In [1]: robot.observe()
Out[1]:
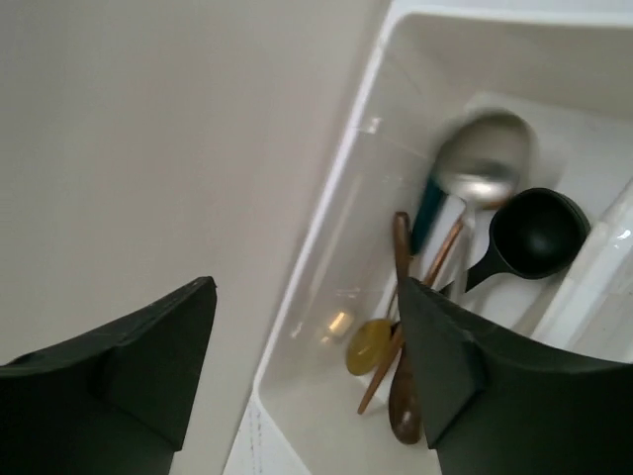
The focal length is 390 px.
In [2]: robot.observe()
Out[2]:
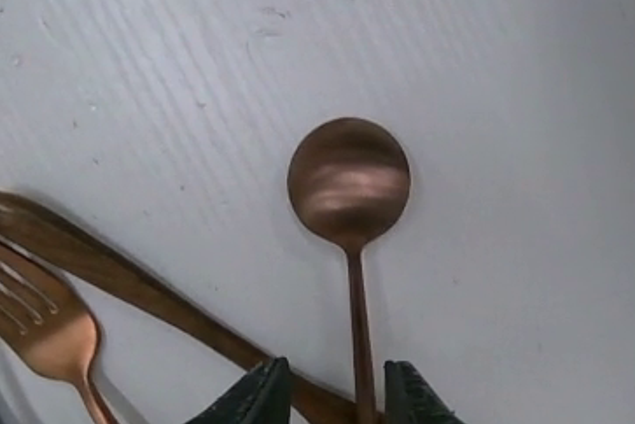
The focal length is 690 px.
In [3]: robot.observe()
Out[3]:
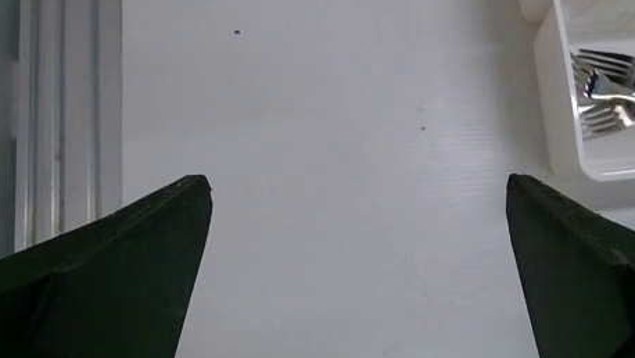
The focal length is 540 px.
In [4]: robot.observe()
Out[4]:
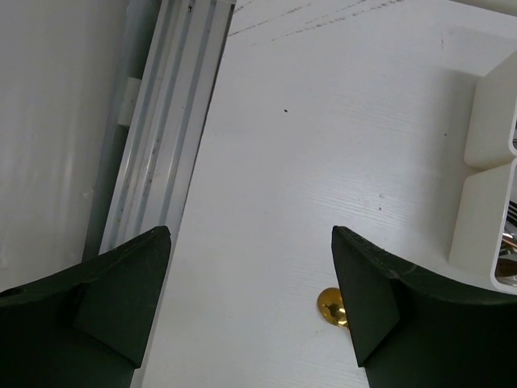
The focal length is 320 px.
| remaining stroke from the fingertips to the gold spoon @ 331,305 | 6.4 cm. |
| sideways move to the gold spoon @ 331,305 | Right: 9.6 cm. |
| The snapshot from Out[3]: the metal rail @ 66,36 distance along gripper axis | 28.7 cm. |
